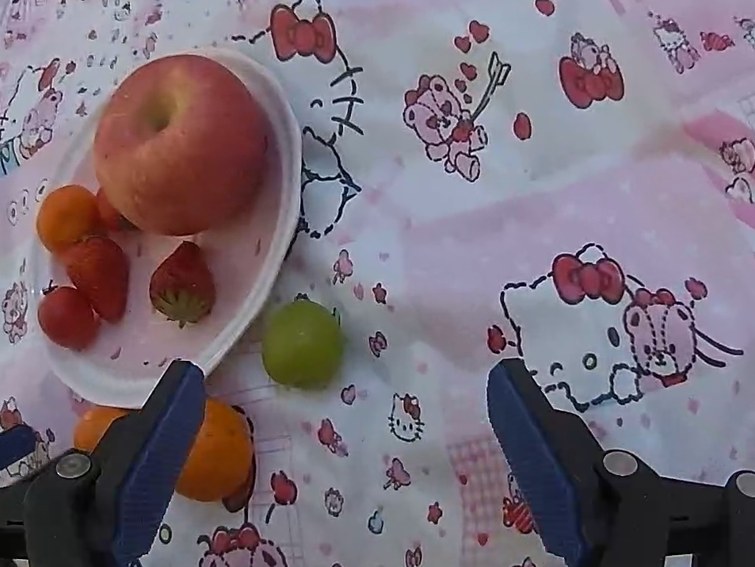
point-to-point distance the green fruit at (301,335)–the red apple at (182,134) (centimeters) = 9.2
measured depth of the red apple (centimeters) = 18.5
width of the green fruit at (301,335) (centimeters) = 3.0
